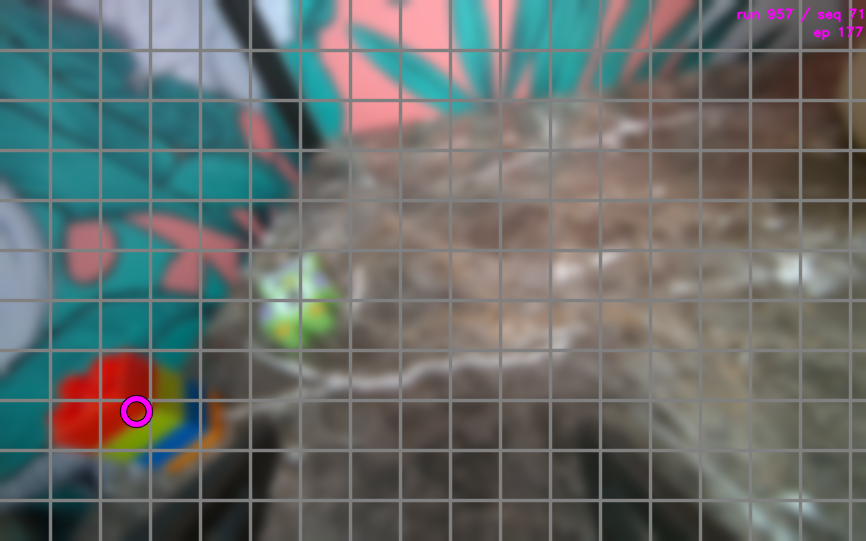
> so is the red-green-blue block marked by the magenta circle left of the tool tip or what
Yep
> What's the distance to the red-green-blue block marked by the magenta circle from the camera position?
6.0 inches
